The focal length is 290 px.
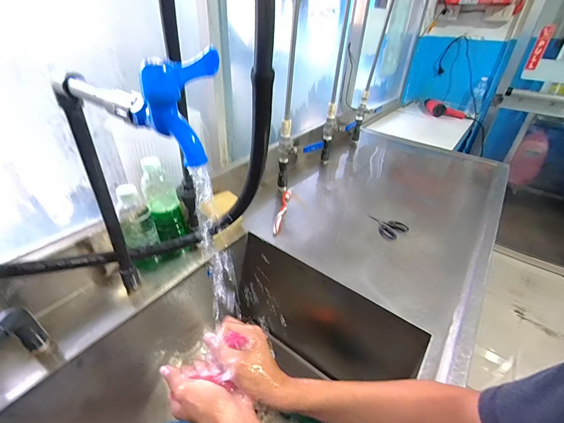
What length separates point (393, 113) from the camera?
5.756 feet

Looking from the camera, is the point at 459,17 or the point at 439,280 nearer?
the point at 439,280

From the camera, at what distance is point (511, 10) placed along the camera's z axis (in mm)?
1491

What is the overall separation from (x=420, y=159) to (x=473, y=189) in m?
0.325

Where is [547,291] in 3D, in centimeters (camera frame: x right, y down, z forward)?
(148.3, 44.8, 160.5)

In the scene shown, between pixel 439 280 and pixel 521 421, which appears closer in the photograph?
pixel 521 421

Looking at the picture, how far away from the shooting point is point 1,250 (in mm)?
530

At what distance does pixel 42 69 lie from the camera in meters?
0.473

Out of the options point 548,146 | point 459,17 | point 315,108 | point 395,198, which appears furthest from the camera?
point 548,146

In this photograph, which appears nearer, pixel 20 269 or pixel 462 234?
pixel 20 269

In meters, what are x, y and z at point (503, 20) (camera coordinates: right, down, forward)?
(1.188, -1.025, 1.538)

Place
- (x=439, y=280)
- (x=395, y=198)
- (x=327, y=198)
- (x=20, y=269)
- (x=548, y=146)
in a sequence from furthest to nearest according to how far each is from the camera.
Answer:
(x=548, y=146) → (x=395, y=198) → (x=327, y=198) → (x=439, y=280) → (x=20, y=269)

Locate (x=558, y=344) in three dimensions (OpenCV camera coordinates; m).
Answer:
(1.353, 0.649, 1.404)

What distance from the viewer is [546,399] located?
25.6 centimetres

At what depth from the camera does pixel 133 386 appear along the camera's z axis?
723 millimetres

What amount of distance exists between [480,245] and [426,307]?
25.6cm

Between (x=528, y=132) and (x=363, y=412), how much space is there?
2.586m

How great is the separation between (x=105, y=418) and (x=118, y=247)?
480 millimetres

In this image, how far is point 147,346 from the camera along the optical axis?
0.770m

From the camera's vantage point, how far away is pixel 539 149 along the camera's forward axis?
218.0 centimetres

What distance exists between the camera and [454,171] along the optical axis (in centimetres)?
110.9

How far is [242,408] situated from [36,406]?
32.1 centimetres

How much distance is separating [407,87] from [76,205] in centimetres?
187.1
